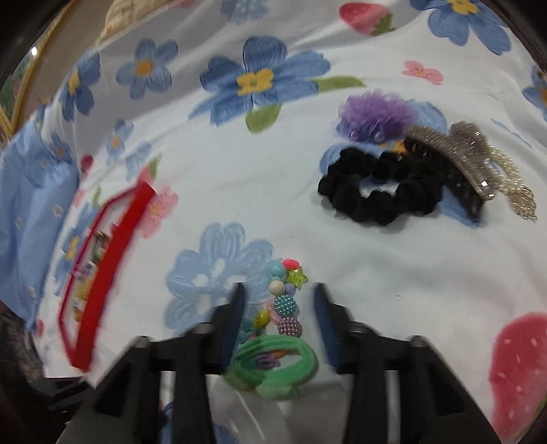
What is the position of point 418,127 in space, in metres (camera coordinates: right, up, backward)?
(0.117, 0.089, -0.129)

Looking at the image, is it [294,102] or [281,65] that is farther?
[281,65]

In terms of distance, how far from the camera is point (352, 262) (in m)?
0.122

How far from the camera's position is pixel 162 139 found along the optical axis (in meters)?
0.356

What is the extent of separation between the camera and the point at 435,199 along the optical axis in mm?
105

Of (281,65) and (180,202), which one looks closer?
(180,202)

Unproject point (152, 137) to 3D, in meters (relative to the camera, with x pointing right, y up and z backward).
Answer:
(-0.285, 0.219, -0.379)

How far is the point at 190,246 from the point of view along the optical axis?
182 millimetres

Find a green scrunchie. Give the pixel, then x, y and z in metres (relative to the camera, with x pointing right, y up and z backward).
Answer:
[274,362], at (-0.002, -0.069, -0.098)

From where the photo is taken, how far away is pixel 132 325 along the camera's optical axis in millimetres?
156

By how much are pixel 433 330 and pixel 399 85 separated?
315mm

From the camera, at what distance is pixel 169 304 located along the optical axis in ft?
0.513

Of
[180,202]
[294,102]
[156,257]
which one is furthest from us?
[294,102]

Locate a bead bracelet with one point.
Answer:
(285, 300)

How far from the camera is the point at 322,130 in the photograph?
20.5 centimetres

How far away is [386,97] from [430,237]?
5.95 inches

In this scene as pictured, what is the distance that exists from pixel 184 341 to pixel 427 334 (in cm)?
12.0

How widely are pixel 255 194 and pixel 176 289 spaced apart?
0.357ft

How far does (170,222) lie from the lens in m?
0.216
